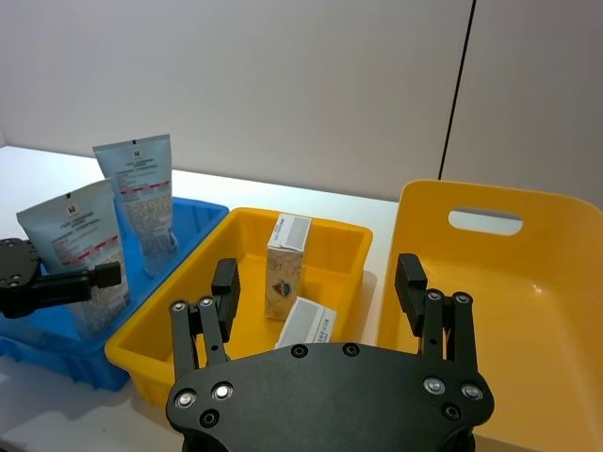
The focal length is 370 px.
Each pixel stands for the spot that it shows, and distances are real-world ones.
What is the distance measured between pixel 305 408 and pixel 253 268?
358mm

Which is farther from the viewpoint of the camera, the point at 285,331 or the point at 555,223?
the point at 555,223

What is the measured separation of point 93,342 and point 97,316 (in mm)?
30

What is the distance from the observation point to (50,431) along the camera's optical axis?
30.0 centimetres

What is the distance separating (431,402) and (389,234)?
432mm

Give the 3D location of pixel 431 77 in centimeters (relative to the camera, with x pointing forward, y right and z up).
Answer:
(47.0, 16.3, 18.8)

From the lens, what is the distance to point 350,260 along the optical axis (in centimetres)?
43.8

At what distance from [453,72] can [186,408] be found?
1.580ft

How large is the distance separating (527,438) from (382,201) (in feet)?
1.213

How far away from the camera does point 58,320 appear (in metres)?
0.394

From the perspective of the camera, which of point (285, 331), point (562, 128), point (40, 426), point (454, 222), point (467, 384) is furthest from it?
point (454, 222)

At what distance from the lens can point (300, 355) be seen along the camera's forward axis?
0.119 meters

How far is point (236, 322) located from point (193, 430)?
291 mm

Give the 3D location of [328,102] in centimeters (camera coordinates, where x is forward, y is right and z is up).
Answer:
(53.2, 3.6, 17.7)

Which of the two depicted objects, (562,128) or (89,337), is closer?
(89,337)

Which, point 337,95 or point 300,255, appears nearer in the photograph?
point 300,255

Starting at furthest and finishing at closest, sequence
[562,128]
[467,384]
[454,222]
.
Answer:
[454,222]
[562,128]
[467,384]

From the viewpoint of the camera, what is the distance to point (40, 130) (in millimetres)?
746

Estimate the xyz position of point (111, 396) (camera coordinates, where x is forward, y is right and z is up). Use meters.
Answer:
(0.324, -0.169, -0.152)

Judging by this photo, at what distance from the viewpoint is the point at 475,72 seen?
1.478 feet

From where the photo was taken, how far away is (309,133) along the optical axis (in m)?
0.570

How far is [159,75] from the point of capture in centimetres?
59.8

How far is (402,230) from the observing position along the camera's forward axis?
16.98 inches
